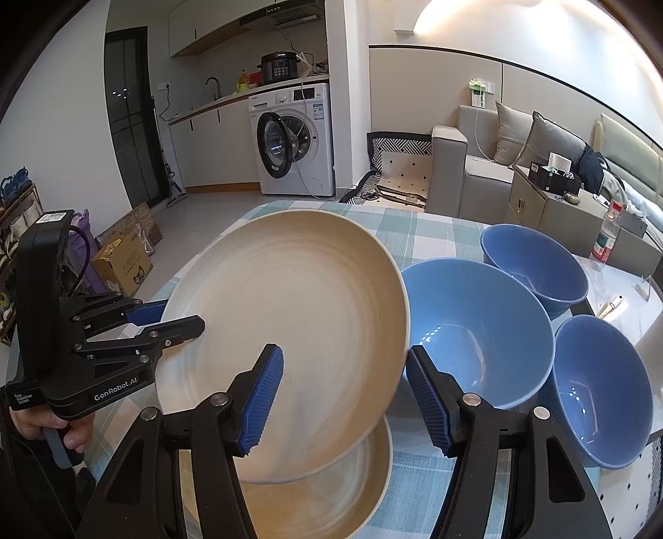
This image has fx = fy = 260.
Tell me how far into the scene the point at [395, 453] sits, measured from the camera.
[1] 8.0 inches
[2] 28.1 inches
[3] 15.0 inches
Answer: 1
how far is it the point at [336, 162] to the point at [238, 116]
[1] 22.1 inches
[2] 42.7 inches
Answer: 2
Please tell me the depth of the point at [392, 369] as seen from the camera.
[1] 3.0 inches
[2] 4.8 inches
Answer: 2
